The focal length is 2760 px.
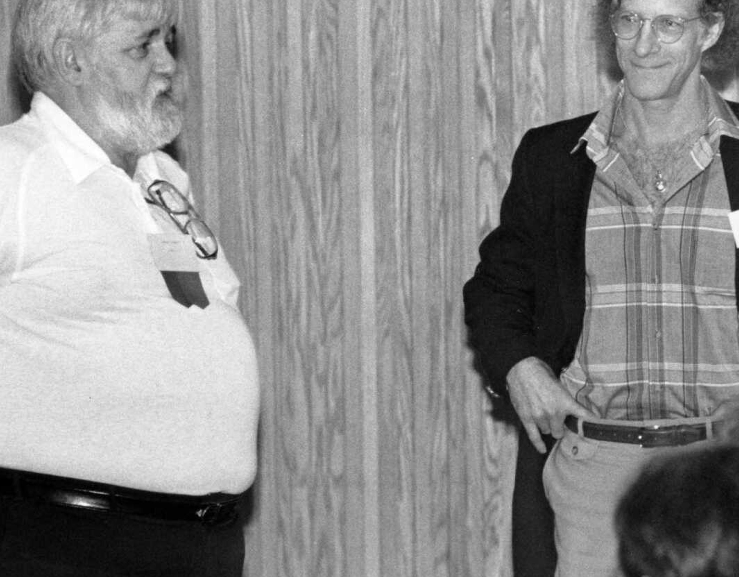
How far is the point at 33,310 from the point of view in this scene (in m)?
5.13

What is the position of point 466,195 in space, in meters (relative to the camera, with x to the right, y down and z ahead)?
(0.26, -0.24, 7.28)

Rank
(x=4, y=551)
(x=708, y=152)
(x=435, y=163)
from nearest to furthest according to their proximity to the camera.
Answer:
(x=4, y=551) → (x=708, y=152) → (x=435, y=163)

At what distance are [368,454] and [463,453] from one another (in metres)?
0.28

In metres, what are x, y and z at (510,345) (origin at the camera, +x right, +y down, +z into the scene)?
(0.32, 0.13, 6.18)

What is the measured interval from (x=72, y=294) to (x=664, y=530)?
224cm

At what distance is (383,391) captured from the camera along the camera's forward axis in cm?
747

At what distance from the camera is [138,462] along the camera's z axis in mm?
5202

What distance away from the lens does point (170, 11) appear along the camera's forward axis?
5.73 m

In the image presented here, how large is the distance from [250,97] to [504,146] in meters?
0.76

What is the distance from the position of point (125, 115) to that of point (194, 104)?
6.68ft

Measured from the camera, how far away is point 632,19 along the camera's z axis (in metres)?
6.04

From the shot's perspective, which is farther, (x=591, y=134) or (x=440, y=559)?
(x=440, y=559)

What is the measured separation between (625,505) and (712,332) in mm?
2767

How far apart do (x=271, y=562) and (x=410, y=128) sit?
1295 mm

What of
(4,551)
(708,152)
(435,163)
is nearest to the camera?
(4,551)

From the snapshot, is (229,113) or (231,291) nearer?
(231,291)

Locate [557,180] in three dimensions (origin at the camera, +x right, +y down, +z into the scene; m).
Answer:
(0.43, -0.25, 6.30)

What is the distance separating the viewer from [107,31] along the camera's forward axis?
5540 mm

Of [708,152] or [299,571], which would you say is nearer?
[708,152]

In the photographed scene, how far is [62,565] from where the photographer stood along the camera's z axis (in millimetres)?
5154

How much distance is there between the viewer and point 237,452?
547cm

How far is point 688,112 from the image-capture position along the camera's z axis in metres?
6.11
